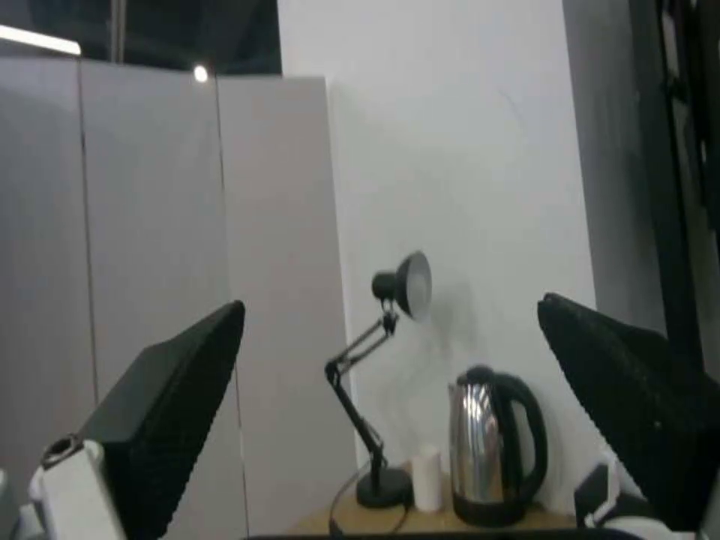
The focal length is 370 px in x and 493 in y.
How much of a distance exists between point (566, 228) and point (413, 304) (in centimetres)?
33.0

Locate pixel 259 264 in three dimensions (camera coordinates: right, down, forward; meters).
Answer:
(-0.357, -0.016, 1.270)

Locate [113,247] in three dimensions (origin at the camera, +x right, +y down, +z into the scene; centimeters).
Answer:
(-76.9, -5.3, 111.8)

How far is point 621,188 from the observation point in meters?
0.761

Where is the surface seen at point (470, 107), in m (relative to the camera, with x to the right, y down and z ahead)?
(0.267, -0.299, 0.884)

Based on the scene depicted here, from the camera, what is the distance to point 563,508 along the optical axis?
75.0 cm

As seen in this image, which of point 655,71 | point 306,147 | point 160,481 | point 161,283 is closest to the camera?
point 160,481

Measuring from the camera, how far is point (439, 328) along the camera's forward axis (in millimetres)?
998

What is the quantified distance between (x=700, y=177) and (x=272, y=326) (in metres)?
1.147

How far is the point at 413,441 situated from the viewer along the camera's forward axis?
1.096 m

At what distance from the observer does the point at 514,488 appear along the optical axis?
74.4 cm

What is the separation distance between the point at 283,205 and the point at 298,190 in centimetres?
6.9

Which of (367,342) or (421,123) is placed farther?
(367,342)

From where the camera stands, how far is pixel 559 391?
747 mm

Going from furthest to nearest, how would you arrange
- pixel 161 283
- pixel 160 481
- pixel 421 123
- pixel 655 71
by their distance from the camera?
1. pixel 161 283
2. pixel 421 123
3. pixel 655 71
4. pixel 160 481

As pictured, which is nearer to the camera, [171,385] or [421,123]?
[171,385]

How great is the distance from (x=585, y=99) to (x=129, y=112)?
1.280 m

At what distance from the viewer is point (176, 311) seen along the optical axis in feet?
3.829

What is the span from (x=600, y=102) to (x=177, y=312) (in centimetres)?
122.5

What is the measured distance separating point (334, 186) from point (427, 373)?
0.633m

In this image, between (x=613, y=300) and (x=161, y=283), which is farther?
(x=161, y=283)

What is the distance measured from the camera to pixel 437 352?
1.006 metres

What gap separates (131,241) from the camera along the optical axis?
1.137 meters
